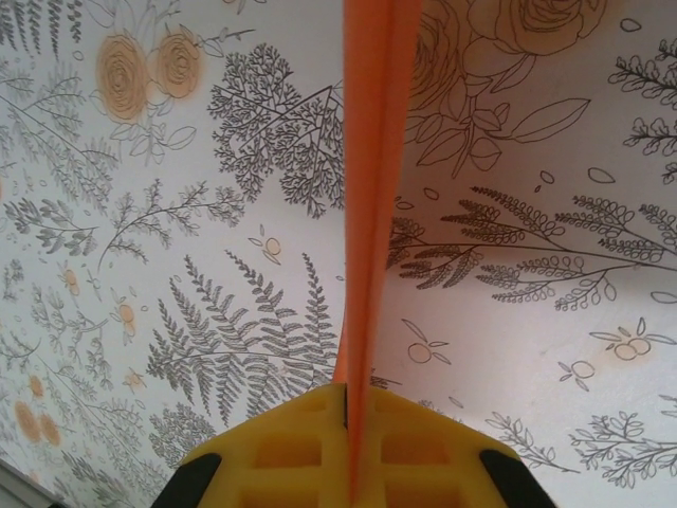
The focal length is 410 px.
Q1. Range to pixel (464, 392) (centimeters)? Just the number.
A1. 14.6

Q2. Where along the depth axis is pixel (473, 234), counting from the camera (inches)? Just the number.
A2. 5.2

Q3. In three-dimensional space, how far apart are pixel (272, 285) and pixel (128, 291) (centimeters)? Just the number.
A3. 11.0

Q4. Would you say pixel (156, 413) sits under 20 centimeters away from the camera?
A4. no

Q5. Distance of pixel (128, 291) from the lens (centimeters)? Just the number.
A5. 23.7

